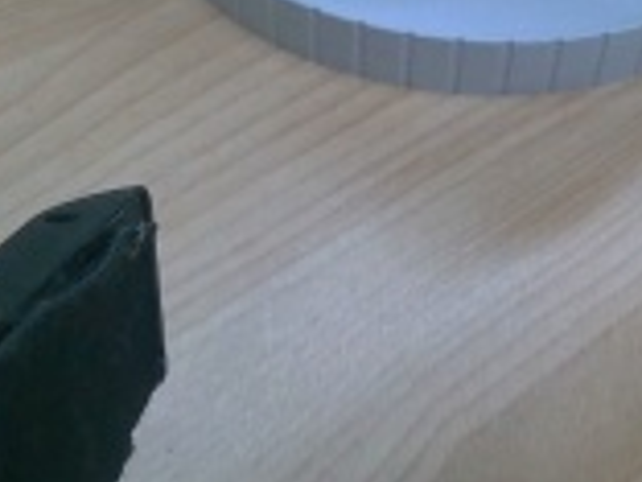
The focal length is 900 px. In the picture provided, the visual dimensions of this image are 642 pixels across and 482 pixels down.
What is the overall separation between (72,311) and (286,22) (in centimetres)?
12.1

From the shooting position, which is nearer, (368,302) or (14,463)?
(14,463)

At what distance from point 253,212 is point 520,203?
0.052 metres

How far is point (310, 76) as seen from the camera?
19.1cm

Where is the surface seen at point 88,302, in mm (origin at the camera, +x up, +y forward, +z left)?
(-5, 83, 20)

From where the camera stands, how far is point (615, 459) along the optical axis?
14.5 centimetres

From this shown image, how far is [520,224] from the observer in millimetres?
170

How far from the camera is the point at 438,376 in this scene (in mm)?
154

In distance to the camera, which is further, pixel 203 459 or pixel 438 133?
pixel 438 133

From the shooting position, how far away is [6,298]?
0.253ft

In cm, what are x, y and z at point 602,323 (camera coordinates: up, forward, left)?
(-1.5, 15.8, -5.1)

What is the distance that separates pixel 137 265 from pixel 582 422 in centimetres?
8.8

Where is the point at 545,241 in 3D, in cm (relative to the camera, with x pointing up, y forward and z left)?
(0.0, 16.7, -4.3)

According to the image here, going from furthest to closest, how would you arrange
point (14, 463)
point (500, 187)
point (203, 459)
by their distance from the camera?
point (500, 187), point (203, 459), point (14, 463)

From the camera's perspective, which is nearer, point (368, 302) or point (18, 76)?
point (368, 302)

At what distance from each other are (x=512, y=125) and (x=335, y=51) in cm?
4.0

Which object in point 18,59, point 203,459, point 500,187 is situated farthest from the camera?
point 18,59

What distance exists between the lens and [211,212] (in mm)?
174

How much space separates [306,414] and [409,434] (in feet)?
0.057

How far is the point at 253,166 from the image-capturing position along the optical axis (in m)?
0.179

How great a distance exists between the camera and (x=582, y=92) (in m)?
0.187

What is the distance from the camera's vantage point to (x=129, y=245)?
3.62 inches

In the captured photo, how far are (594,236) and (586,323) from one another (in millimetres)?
19
